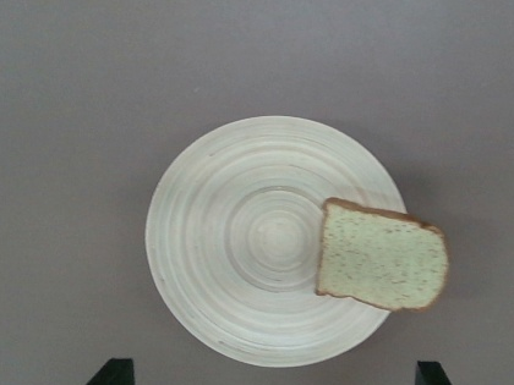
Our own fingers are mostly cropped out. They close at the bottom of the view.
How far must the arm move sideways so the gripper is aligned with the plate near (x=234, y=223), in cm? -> 7.6 cm left
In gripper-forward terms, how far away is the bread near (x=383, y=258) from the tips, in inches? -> 13.9 in
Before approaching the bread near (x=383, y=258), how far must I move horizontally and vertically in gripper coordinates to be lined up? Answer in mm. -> 93 mm right, then 43 mm down
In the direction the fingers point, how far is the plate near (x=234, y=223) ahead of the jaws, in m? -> 0.396 m
